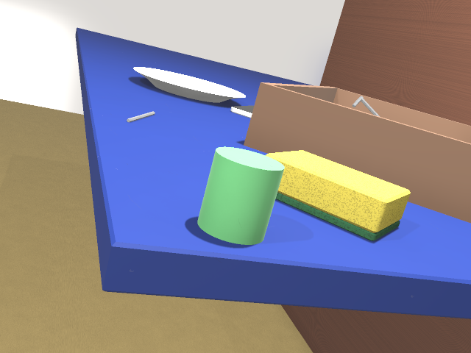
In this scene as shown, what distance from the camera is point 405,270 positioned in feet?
1.132

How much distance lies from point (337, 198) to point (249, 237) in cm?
10.8

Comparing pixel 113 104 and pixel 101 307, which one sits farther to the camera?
pixel 101 307

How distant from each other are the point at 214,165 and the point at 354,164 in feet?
0.925

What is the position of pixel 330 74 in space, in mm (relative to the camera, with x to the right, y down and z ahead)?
(397, -428, 2185)

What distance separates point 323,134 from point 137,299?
161.3 centimetres

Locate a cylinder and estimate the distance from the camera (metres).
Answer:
[240, 195], 0.306 metres

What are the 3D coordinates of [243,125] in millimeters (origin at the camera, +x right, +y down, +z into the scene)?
(12, -73, 745)

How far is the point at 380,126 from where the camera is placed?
54.4 cm

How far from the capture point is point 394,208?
1.316 feet

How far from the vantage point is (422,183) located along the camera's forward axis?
53.6cm

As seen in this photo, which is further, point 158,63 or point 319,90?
point 158,63

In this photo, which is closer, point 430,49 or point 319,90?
point 319,90

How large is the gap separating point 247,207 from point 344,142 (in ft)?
0.922

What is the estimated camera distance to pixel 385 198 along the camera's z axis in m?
0.379

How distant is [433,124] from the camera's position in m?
0.867

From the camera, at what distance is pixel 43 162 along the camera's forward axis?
3274mm

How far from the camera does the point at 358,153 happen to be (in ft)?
1.825
